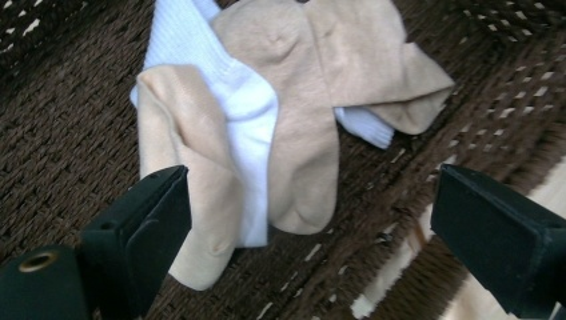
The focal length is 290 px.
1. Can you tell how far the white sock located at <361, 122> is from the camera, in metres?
About 0.208 m
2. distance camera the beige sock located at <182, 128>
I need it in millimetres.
About 162 mm
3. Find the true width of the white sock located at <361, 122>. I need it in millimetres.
About 19 mm
